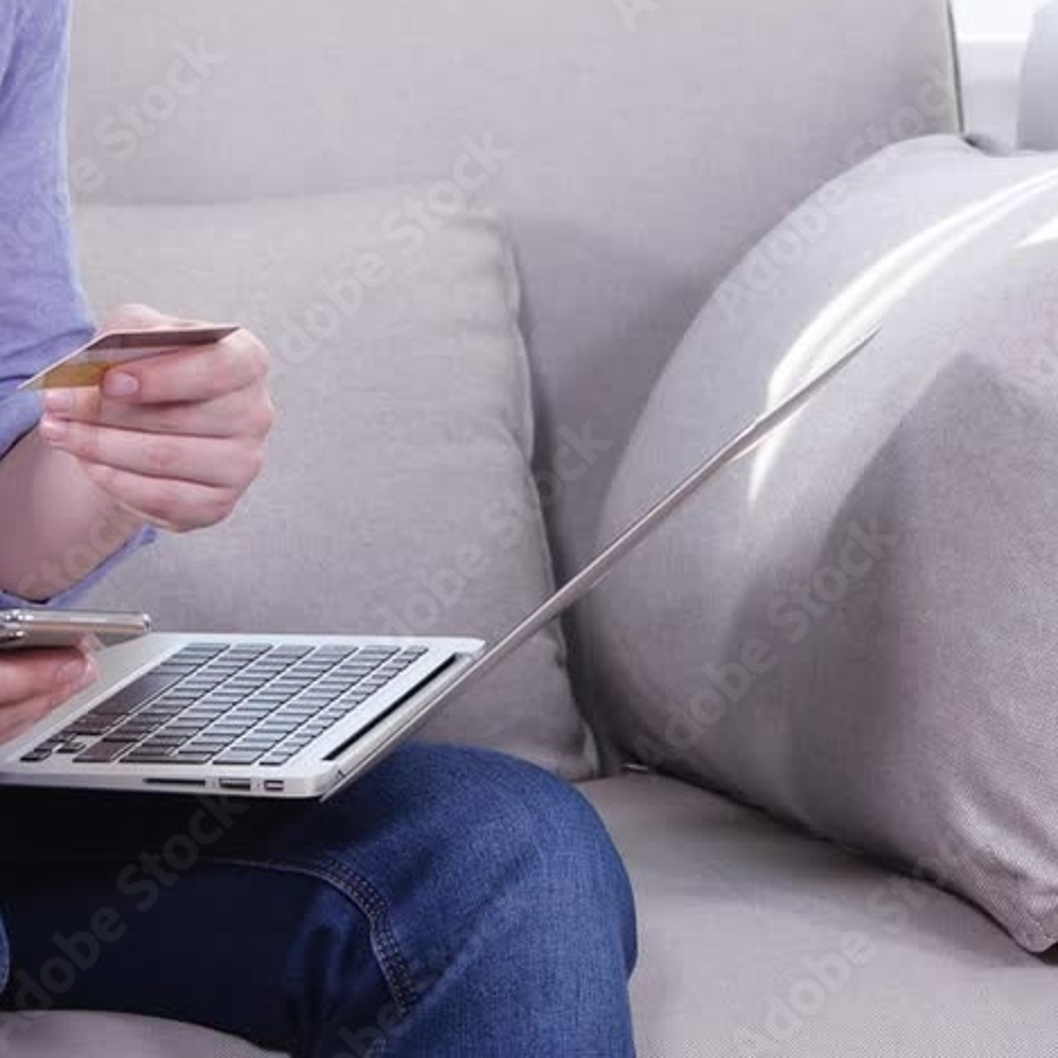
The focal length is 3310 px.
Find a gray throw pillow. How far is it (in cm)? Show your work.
Position in the image: (362, 441)
Opposite edges: (249, 206), (560, 774)
Apparent size = sqrt((560 - 249)^2 + (774 - 206)^2) = 648 px
Physical size: about 32.0 cm
Distance from the camera = focal length * physical size / apparent size = 3310 * 32.0 / 648 = 163.5 cm
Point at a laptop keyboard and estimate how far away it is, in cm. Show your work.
Position in the image: (228, 704)
Opposite edges: (21, 759), (418, 659)
Apparent size = sqrt((418 - 21)^2 + (759 - 659)^2) = 409 px
Physical size: about 15.7 cm
Distance from the camera = focal length * physical size / apparent size = 3310 * 15.7 / 409 = 127.1 cm
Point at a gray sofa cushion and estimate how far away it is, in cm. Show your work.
Position in the image: (522, 118)
Opposite edges: (75, 91), (955, 125)
Apparent size = sqrt((955 - 75)^2 + (125 - 91)^2) = 881 px
Physical size: about 47.1 cm
Distance from the camera = focal length * physical size / apparent size = 3310 * 47.1 / 881 = 177.0 cm
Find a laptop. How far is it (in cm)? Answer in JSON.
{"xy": [294, 684], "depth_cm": 129.2}
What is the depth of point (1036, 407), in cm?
131.6
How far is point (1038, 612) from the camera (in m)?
1.302
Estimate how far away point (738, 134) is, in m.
1.773
